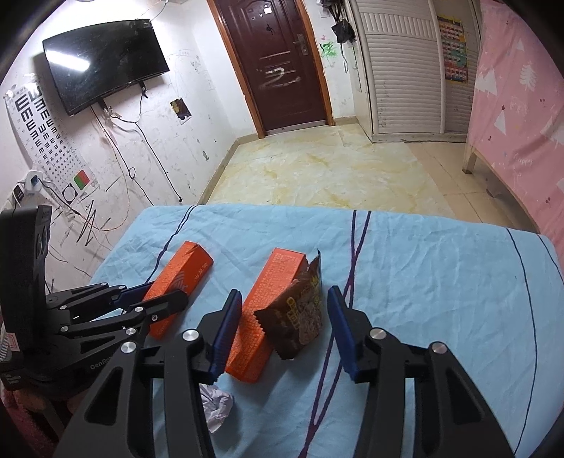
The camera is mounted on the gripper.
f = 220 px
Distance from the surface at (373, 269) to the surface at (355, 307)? About 3.3 cm.
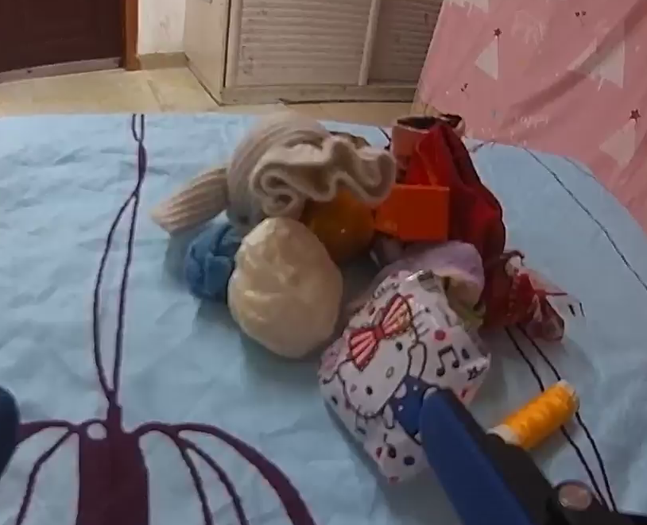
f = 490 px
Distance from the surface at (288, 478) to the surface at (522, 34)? About 175.8 cm.
